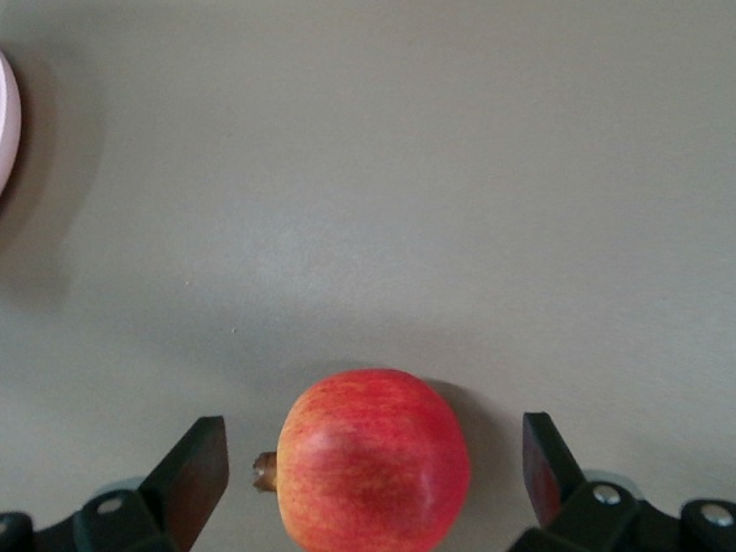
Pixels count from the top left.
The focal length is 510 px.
How do I reposition the tool tip sideways and up or down so it's aimed at the red fruit seen at (367,473) in centimetres? A rough figure will do.
Go 0cm left and 2cm down.
The red fruit seen at (367,473): how far in front of the fingers, along the direction the hand points in centimetres? A rough figure will do.
Still 1cm.
